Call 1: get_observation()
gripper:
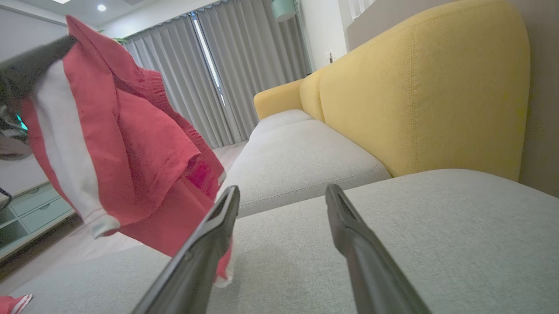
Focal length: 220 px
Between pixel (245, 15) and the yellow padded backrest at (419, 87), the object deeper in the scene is pixel (245, 15).
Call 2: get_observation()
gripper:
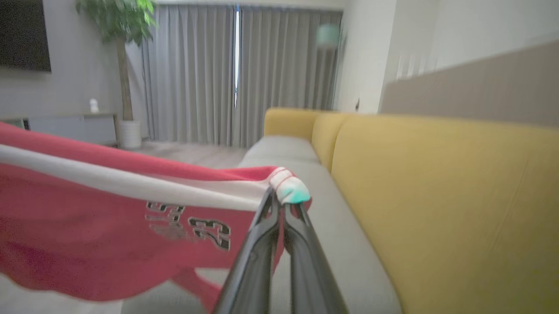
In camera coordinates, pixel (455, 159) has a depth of 0.4 m.
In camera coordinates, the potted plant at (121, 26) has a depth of 2.4 m.
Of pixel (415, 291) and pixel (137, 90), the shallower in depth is pixel (415, 291).
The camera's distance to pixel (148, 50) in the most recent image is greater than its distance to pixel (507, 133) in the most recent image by 2.8 m.
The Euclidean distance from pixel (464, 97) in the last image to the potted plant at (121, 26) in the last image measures 3.3 m.
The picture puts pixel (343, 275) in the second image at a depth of 0.4 m.
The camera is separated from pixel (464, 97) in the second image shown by 0.7 m.
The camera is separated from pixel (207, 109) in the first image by 3.5 m.
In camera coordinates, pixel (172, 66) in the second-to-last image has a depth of 3.3 m.
